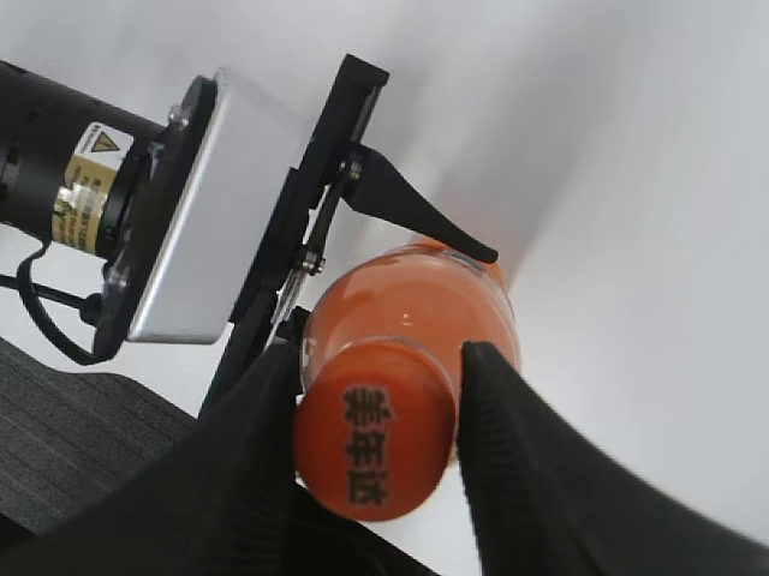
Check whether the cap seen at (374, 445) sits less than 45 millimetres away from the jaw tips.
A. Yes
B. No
A.
